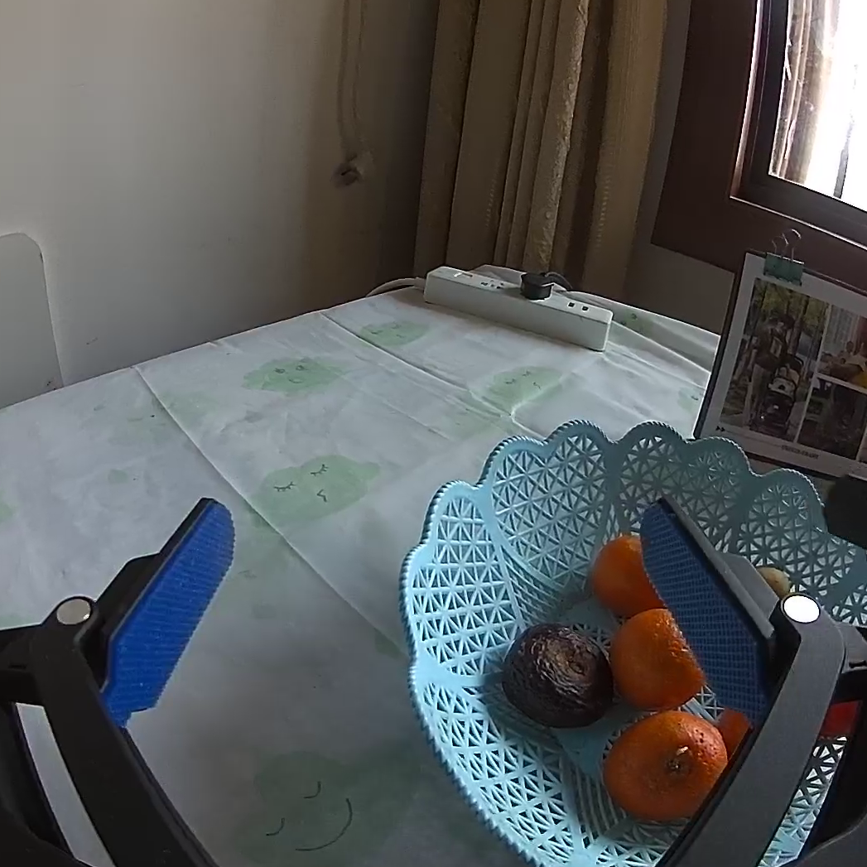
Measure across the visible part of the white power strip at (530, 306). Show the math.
Real size ≈ 18.6 cm
Opposite edges: (426, 277), (608, 329)
Size in pixels = √((608 − 426)² + (329 − 277)²) = 189 px
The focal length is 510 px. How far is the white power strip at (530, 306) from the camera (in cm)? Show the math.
Depth = focal length × real size / size in pixels = 510 × 18.6 / 189 = 50.2 cm
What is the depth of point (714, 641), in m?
0.069
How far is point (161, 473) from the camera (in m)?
0.236
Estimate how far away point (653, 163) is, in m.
0.746
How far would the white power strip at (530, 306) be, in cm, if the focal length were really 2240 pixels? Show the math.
Depth = focal length × real size / size in pixels = 2240 × 18.6 / 189 = 220.4 cm
